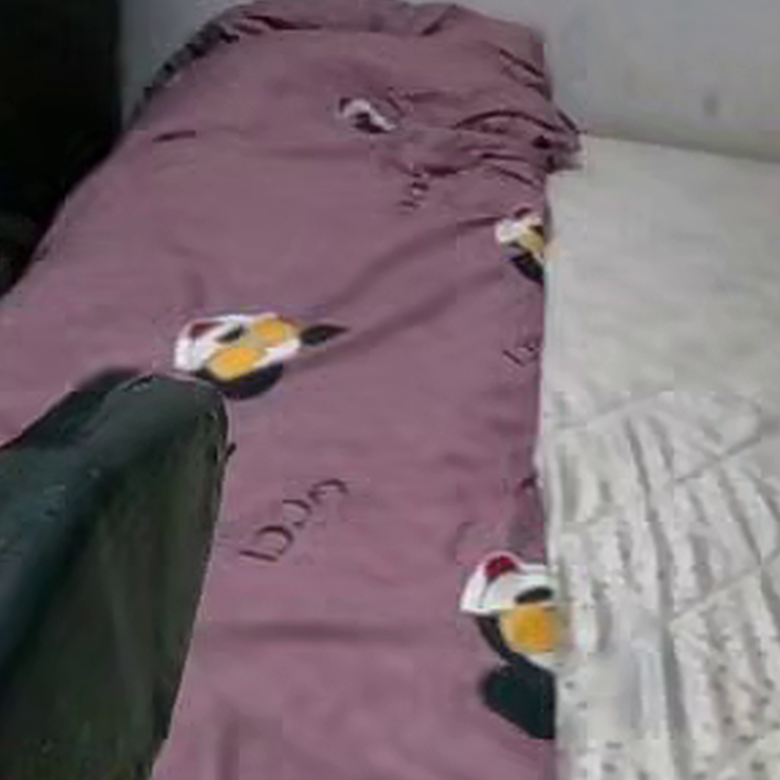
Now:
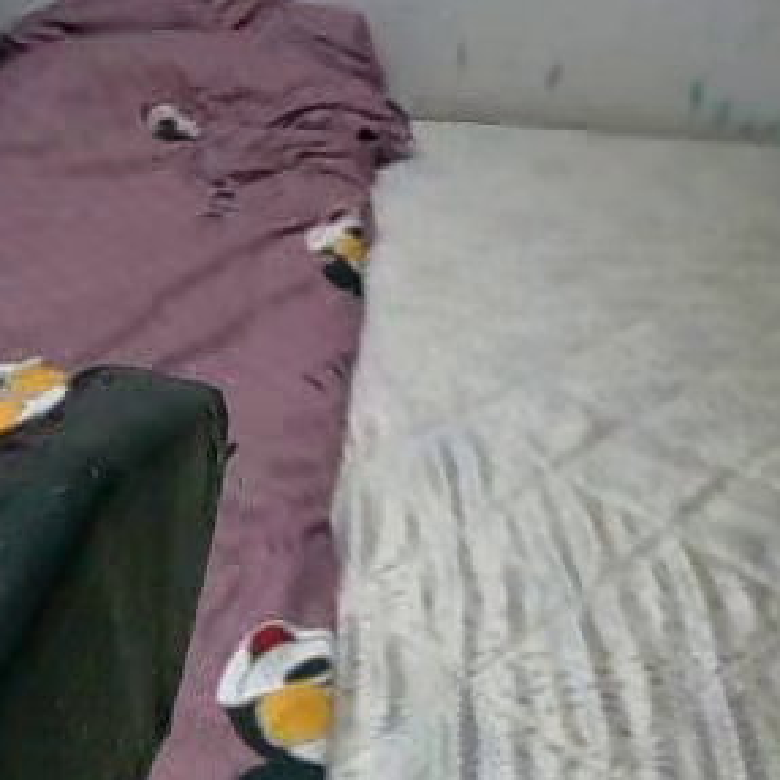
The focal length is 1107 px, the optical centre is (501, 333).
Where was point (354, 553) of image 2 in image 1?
[557, 506]
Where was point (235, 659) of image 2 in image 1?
[474, 578]
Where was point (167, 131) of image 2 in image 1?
[363, 124]
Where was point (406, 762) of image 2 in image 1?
[618, 682]
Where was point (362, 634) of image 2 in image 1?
[572, 574]
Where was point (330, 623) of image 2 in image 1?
[544, 562]
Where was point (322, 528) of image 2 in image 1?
[530, 482]
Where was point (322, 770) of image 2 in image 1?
[552, 677]
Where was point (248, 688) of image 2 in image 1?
[487, 604]
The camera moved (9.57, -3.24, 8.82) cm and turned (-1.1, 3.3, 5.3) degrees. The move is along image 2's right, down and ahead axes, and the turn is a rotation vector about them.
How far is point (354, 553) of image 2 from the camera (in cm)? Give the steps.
In image 1: (557, 506)
Lens distortion: small
Corrected for the turn = (557, 506) rotated by (1.1, -3.3, -5.3) degrees = (508, 481)
Parallax in x = 508 - 354 = 154 px
Pixels from centre = 508 - 501 = 7 px
Depth = (focal length × move right - pixels from centre × move ahead) / parallax = (1107 × 9.57 - 7 × 8.82) / 154 = (10593.99 - 61.74) / 154 = 10532.25 / 154 = 68.4 cm
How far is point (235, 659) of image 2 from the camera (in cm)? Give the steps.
In image 1: (474, 578)
Lens distortion: small
Corrected for the turn = (474, 578) rotated by (1.1, -3.3, -5.3) degrees = (432, 561)
Parallax in x = 432 - 235 = 197 px
Pixels from centre = 432 - 501 = -69 px
Depth = (focal length × move right - pixels from centre × move ahead) / parallax = (1107 × 9.57 - (-69) × 8.82) / 197 = (10593.99 - (-608.58)) / 197 = 11202.57 / 197 = 56.9 cm
